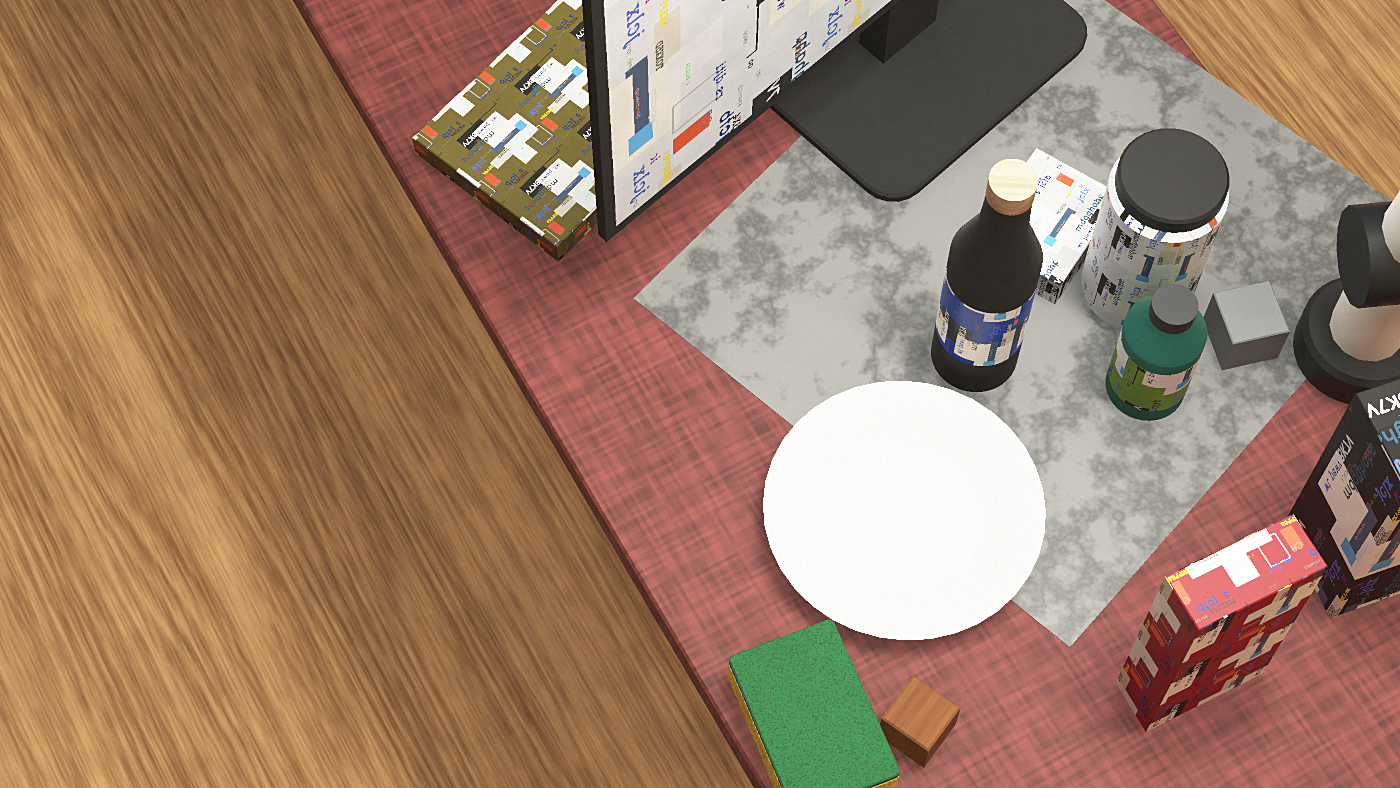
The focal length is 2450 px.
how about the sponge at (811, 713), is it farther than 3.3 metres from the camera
No
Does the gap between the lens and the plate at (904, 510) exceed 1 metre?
Yes
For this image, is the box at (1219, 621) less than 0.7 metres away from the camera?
No
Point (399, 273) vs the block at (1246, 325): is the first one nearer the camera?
No
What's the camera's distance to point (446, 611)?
2.33 metres
